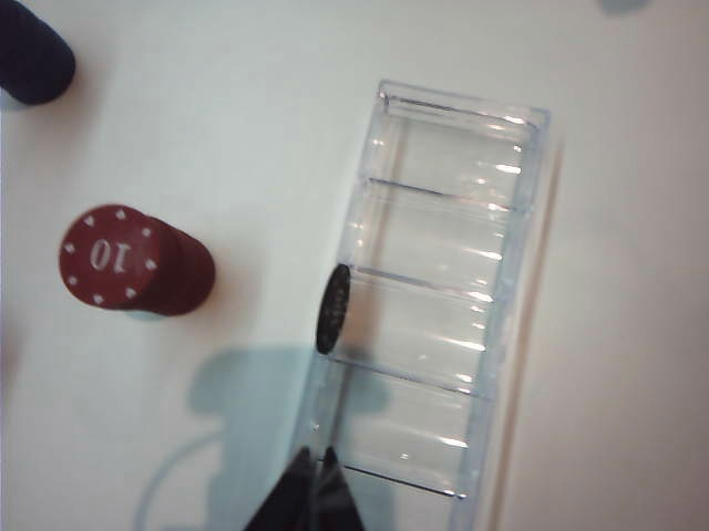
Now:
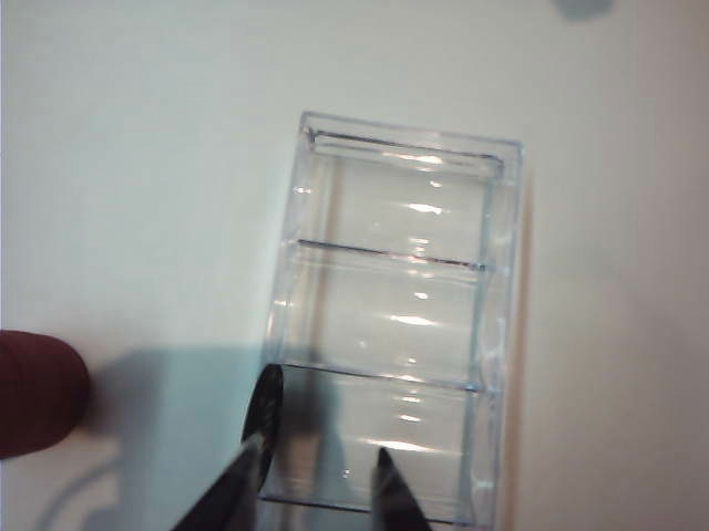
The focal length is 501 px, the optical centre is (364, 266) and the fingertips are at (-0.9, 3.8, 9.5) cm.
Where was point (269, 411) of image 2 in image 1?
[339, 296]
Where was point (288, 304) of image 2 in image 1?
[358, 226]
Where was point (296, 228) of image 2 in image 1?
[368, 170]
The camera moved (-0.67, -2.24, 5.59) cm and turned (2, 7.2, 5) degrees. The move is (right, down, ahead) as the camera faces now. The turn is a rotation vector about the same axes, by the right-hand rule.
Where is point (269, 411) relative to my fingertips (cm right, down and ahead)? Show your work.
Match in image 1: (339, 296)
Lens distortion: small
With the camera's turn undone = (339, 296) rotated by (-2, -7.2, -5) degrees = (279, 319)
Disparity in y = 319 - 411 = -92 px
Pixels from centre = 319 - 266 = 53 px
Depth = (focal length * move down - pixels from centre * move ahead) / disparity = (501 * (-2.24) - 53 * 5.59) / (-92) = (-1122.24 - 296.27) / (-92) = -1418.51 / (-92) = 15.4 cm
Right of the camera = (x - centre x) * depth / focal length = (269 - 364) * 15.4 / 501 = -2.9 cm
Down from the camera = (y - centre y) * depth / focal length = (411 - 266) * 15.4 / 501 = 4.5 cm
From the fingertips = (right, down, depth) - fingertips = (-2.9, 4.5, 15.4) - (-0.9, 3.8, 9.5) = (-2.0, 0.7, 5.9) cm
Between the fingers? no
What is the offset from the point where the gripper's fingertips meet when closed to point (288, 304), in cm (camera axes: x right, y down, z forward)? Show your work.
Match in image 1: (358, 226)
Lens distortion: small
With the camera's turn undone = (358, 226) rotated by (-2, -7.2, -5) degrees = (292, 247)
Disparity in y = 247 - 304 = -57 px
Pixels from centre = 247 - 266 = -19 px
Depth = (focal length * move down - pixels from centre * move ahead) / disparity = (501 * (-2.24) - (-19) * 5.59) / (-57) = (-1122.24 - (-106.21)) / (-57) = -1016.03 / (-57) = 17.8 cm
Right of the camera = (x - centre x) * depth / focal length = (288 - 364) * 17.8 / 501 = -2.7 cm
Down from the camera = (y - centre y) * depth / focal length = (304 - 266) * 17.8 / 501 = 1.4 cm
From the fingertips = (right, down, depth) - fingertips = (-2.7, 1.4, 17.8) - (-0.9, 3.8, 9.5) = (-1.8, -2.4, 8.3) cm
Between the fingers? no
